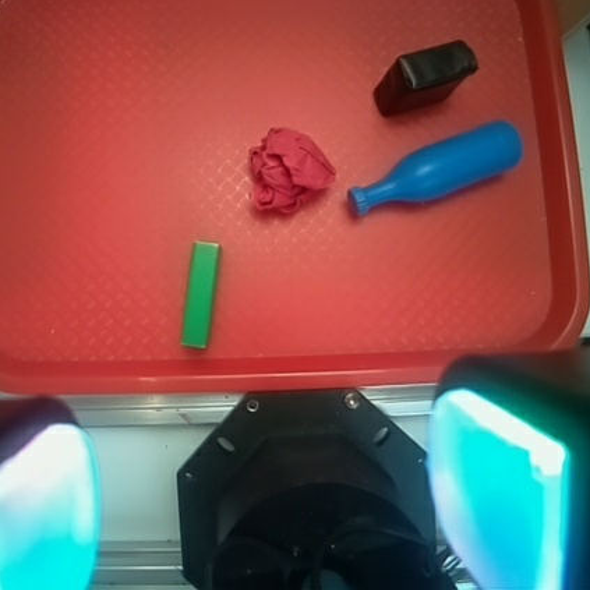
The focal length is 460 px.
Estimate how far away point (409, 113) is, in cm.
30.6
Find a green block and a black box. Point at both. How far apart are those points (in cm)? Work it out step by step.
Green block: pixel (200, 292), depth: about 26.7 cm
Black box: pixel (427, 77), depth: about 26.4 cm
Offset across the image: about 18.2 cm
Depth offset = 26.7 - 26.4 = 0.3 cm
Straight-line distance = sqrt(offset across the image^2 + depth offset^2) = sqrt(18.2^2 + 0.3^2) = 18.2 cm
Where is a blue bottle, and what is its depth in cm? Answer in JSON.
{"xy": [442, 166], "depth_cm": 27.3}
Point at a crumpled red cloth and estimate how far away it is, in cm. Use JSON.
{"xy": [290, 169], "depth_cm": 25.4}
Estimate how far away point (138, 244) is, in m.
0.291
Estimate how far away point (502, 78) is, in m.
0.311
